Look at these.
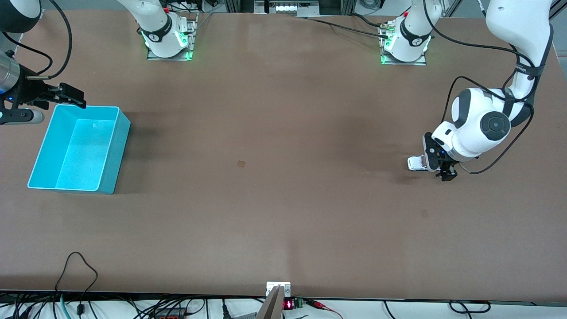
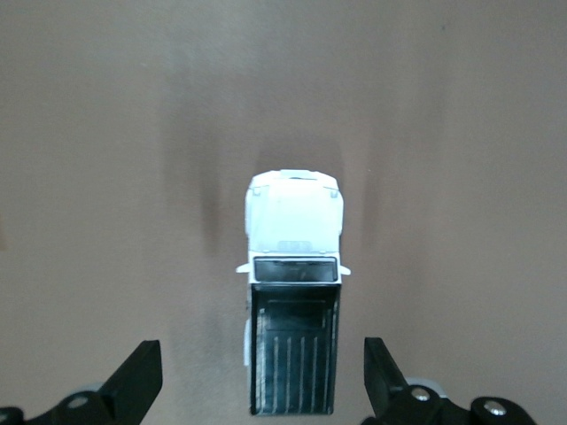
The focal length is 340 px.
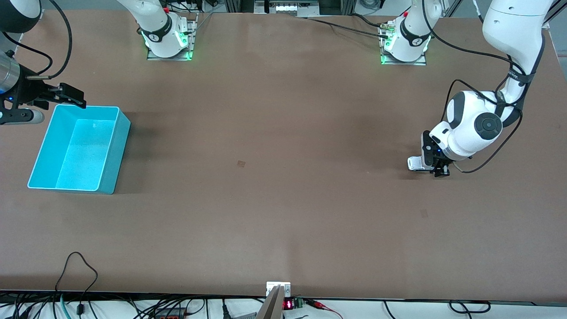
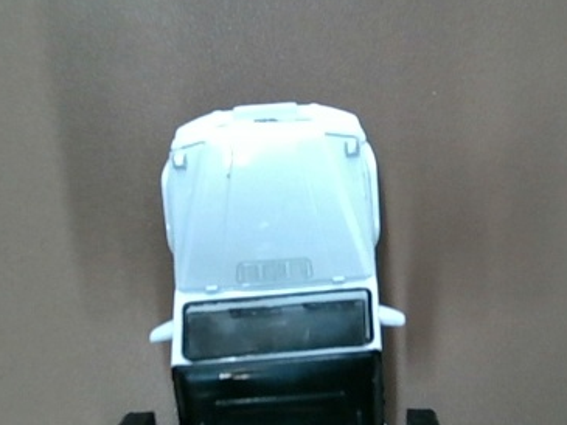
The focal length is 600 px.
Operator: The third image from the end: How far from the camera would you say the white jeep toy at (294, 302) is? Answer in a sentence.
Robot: The white jeep toy at (294, 302) appears at a camera distance of 16.3 cm.
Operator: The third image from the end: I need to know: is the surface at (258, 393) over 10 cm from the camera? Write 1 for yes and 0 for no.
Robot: 1
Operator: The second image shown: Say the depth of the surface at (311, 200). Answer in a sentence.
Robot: Measured from the camera, the surface at (311, 200) is 17.6 cm away.
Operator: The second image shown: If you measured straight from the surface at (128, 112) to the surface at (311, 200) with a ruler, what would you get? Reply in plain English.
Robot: Straight-line distance, the surface at (128, 112) to the surface at (311, 200): 11.3 cm.
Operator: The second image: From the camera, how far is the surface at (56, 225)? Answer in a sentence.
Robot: Looking through the camera, the surface at (56, 225) is about 19.9 cm away.
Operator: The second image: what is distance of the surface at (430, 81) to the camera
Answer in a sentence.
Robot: The distance from the camera to the surface at (430, 81) is 19.3 cm.
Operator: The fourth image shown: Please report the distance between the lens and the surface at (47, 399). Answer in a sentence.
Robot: The estimated depth of the surface at (47, 399) from the camera is 17.8 cm.
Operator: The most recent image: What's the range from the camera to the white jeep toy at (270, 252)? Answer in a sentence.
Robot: Seen from the camera, the white jeep toy at (270, 252) lies at a depth of 13.4 cm.
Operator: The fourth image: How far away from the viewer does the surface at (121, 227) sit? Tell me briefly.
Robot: The camera depth at the surface at (121, 227) is 16.9 cm.
